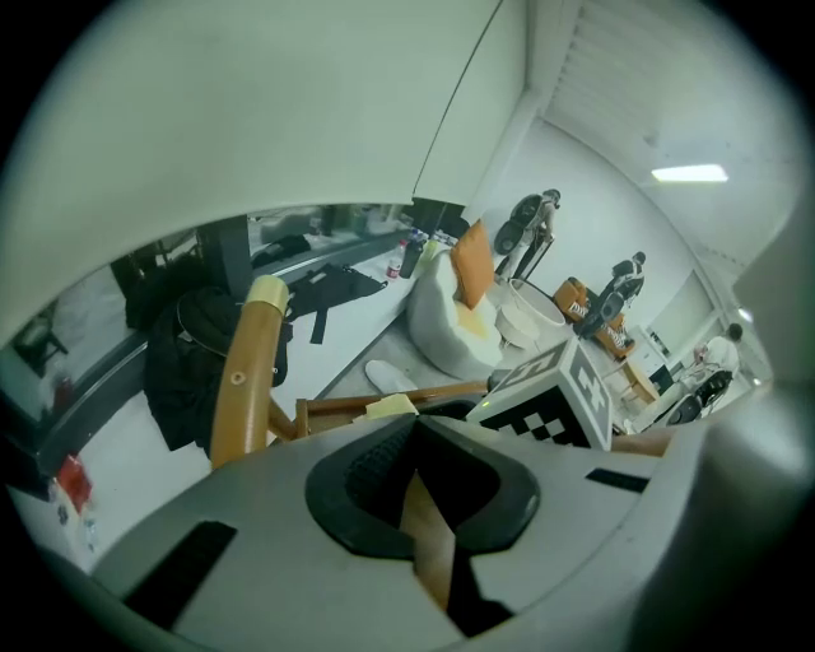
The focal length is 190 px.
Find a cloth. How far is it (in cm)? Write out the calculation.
Position in the image: (394, 408)
Endpoints: (366, 408), (412, 403)
Size in the image = sqrt((412 - 366)^2 + (408 - 403)^2) = 46 px
True size ≈ 5.4 cm
Depth = focal length * true size / size in the image = 190 * 5.4 / 46 = 22.3 cm
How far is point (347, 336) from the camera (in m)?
0.694
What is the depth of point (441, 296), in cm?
92.8
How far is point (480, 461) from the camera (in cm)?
6.1
